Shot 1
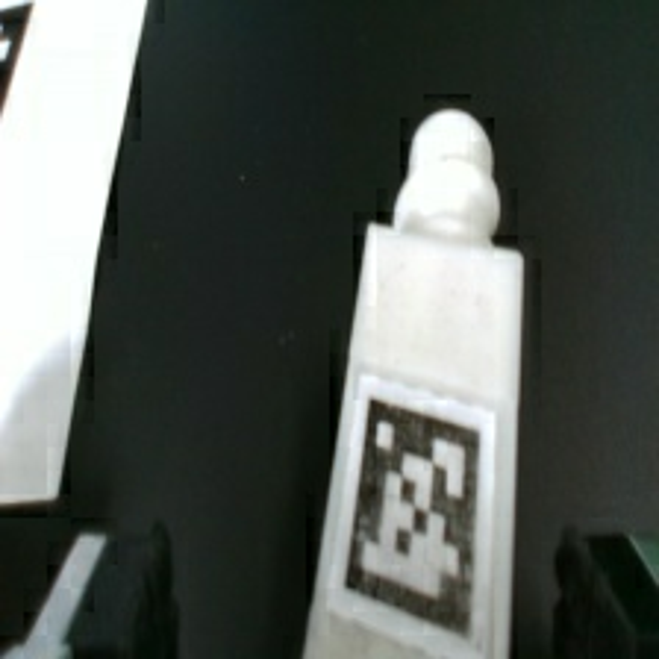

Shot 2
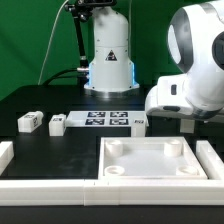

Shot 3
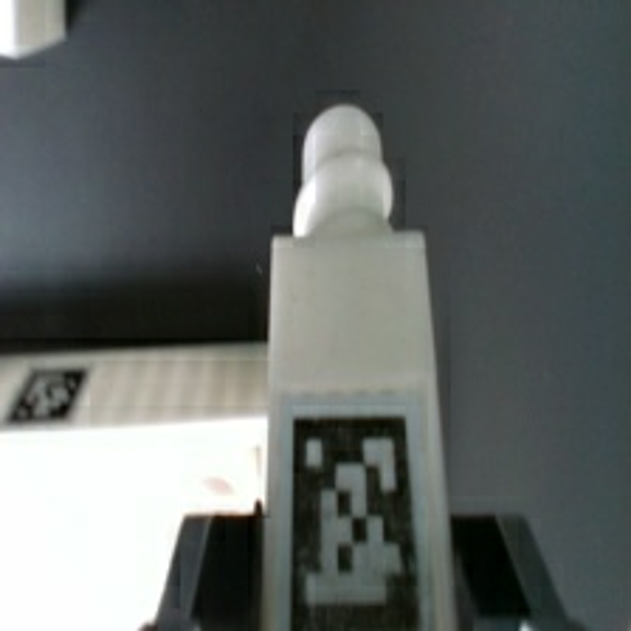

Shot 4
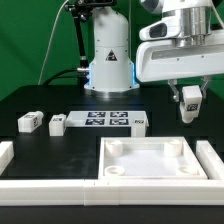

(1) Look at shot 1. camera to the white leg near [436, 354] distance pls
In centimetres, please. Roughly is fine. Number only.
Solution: 9
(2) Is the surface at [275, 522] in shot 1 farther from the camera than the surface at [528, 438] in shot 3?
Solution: No.
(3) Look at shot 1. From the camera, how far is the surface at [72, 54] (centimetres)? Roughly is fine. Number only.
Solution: 18
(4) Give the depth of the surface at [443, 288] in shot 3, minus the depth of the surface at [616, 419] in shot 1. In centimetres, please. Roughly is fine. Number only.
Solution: 7
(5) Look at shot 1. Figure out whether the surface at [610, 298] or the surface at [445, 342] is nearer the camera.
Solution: surface at [445, 342]
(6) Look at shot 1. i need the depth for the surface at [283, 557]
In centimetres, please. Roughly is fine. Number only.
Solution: 11
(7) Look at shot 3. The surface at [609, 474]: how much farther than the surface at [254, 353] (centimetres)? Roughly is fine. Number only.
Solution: 4
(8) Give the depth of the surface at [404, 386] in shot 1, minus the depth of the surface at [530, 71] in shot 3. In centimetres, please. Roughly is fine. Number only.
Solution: -8
